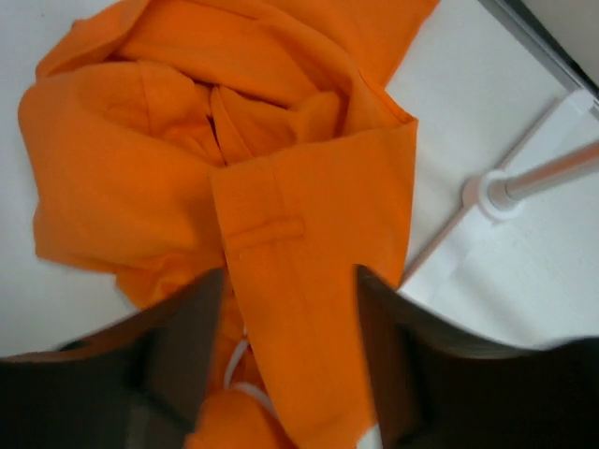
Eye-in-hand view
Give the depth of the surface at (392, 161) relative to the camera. 36.1cm
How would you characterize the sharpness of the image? Soft and somewhat blurry.
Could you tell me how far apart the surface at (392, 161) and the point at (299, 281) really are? 17.9cm
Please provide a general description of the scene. A crumpled piece of bright orange fabric lies on a pale surface, with part of it spread in a flatter panel. To the right are a flat white bar and a slender rod with a round base, and a thin white loop is visible near the bottom. Dark gripper fingers extend into view from the lower edge.
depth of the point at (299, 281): 24.3cm
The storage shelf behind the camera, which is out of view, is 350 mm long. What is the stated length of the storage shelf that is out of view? The storage shelf is stated to be 350 mm long.
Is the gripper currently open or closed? It is open.
